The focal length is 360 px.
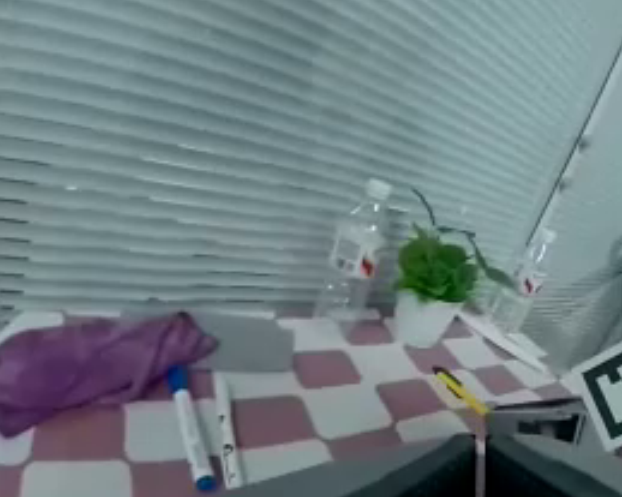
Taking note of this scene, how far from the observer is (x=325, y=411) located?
399mm

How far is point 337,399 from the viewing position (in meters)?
0.420

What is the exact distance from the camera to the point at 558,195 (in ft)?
2.219

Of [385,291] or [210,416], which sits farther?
[385,291]

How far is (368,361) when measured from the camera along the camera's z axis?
1.623 ft

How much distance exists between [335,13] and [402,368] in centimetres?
47.9

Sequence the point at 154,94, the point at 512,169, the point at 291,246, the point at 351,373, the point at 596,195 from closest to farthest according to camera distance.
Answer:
the point at 154,94 → the point at 351,373 → the point at 291,246 → the point at 512,169 → the point at 596,195

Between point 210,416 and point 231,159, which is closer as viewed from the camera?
point 210,416

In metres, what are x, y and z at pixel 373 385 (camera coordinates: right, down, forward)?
(0.071, 0.176, 0.451)

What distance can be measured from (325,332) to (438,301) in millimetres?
171

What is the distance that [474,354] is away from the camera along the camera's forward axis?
1.810 ft

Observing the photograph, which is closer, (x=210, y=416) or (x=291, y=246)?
(x=210, y=416)

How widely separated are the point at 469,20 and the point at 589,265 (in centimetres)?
93.8

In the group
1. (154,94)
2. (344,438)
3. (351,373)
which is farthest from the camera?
(351,373)

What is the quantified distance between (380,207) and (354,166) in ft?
0.313

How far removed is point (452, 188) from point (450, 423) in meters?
0.398

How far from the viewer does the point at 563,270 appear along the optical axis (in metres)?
0.879

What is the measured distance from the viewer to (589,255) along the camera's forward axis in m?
0.910

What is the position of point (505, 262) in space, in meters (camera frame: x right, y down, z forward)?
(0.440, 0.033, 0.753)

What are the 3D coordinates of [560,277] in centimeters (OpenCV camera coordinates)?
(71.9, 8.7, 88.7)

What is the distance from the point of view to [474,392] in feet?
1.503

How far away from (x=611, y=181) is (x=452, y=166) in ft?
2.006

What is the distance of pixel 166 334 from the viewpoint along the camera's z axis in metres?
0.420
